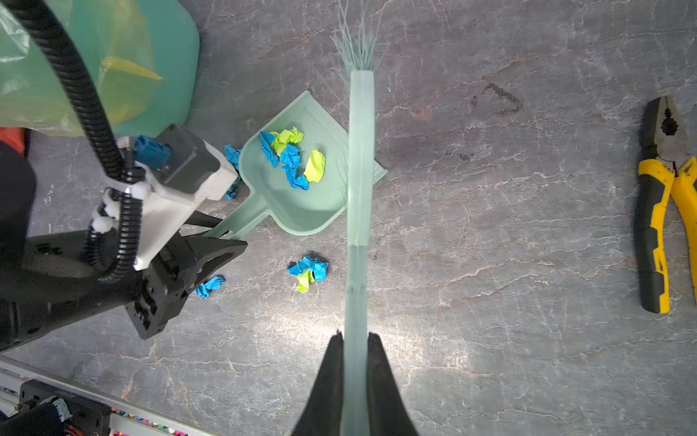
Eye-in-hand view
Work out how far the blue-and-green wad at 309,273 is from the camera's viewpoint. Reply in plain English. -> From the lens, the blue-and-green wad at 309,273 is about 29.3 cm away.
Work out how far the matching brush at 360,189 is from the camera's viewpoint. Reply in plain English. -> From the lens, the matching brush at 360,189 is about 9.3 cm away.
Work out how far the spot at 380,66 is from the camera's viewpoint. Reply in plain English. -> From the lens, the spot at 380,66 is about 29.2 cm away.
Work out how far the spot at 532,409 is from the camera's viewpoint. Reply in plain English. -> From the lens, the spot at 532,409 is about 23.9 cm away.
Work out how far the spot at 541,269 is from the camera's viewpoint. Reply in plain English. -> From the lens, the spot at 541,269 is about 24.2 cm away.
Work out how far the spot at 630,41 is from the camera's viewpoint. Reply in plain English. -> From the lens, the spot at 630,41 is about 23.2 cm away.
